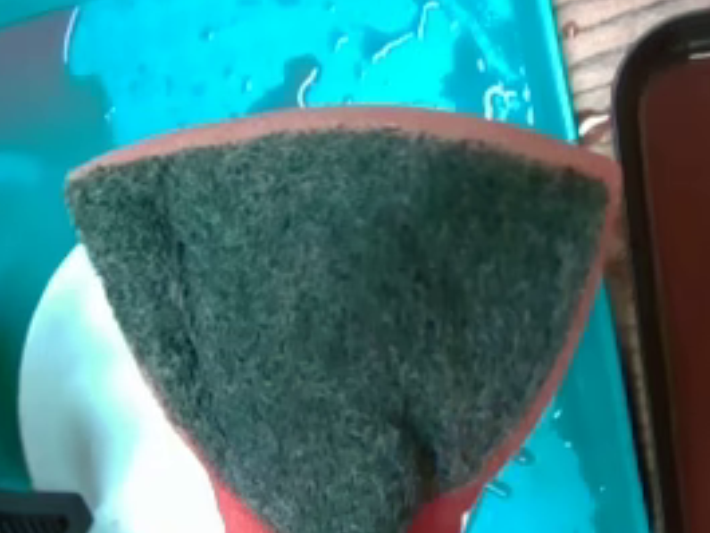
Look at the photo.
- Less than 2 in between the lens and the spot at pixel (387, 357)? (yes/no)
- no
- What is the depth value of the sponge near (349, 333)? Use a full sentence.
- The z-distance from the camera to the sponge near (349, 333) is 87 mm.
